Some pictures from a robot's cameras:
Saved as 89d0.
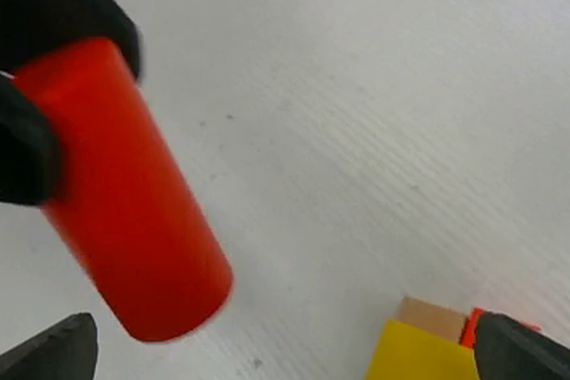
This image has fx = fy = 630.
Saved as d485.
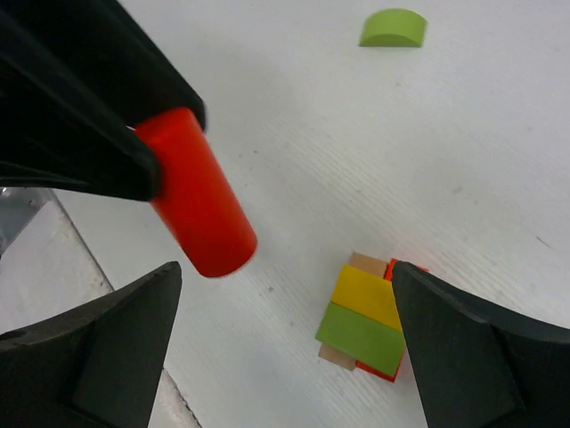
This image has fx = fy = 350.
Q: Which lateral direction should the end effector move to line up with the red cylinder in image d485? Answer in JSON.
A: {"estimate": "left"}
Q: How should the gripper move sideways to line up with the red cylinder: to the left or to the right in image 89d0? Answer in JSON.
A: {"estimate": "left"}
